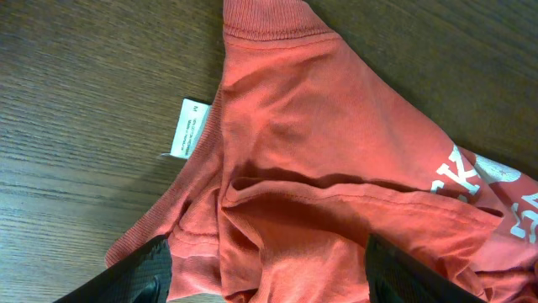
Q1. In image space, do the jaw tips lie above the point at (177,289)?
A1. Yes.

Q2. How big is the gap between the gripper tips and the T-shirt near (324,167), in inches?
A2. 3.2 inches.

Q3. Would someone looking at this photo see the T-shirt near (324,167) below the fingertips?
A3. No.

